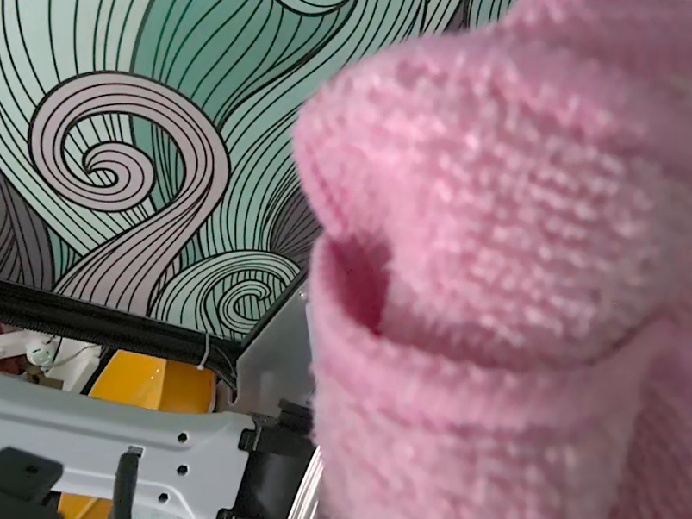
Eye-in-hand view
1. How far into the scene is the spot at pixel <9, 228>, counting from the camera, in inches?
About 26.5 in.
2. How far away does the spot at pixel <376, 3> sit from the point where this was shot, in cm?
Depth: 55.3 cm.
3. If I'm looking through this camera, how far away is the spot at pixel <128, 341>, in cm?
Looks like 78.5 cm.
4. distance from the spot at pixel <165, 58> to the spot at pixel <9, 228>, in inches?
Around 9.9 in.
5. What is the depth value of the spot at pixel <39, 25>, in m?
0.540 m, roughly.
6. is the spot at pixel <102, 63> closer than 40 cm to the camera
no
